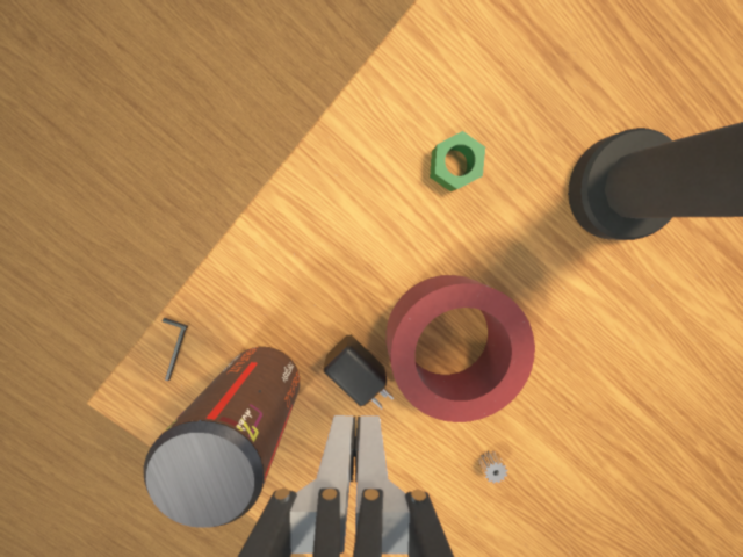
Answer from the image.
forward end effector travel left to the hex key = 5.2 inches
the gear along-axis offset from the fingertips = 5.1 inches
EE-frame vertical error the can = down 0.7 inches
end effector lateral offset to the nut = right 3.5 inches
finger-to-charger gap = 4.2 inches
forward reach from the gripper tips to the can = 0.7 inches
